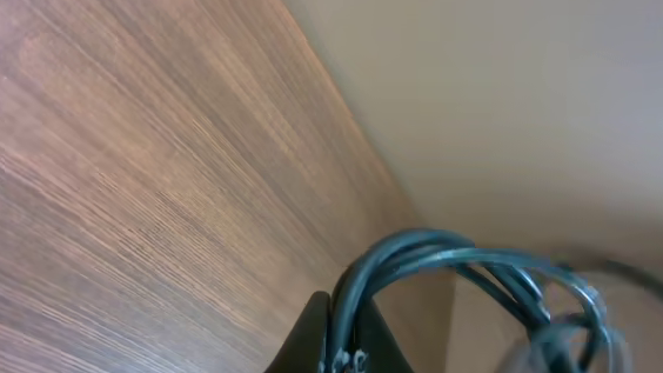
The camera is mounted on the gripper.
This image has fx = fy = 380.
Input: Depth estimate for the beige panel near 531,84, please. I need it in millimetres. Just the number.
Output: 521
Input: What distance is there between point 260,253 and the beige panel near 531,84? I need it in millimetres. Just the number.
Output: 432
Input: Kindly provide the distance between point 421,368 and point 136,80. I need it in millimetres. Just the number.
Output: 720
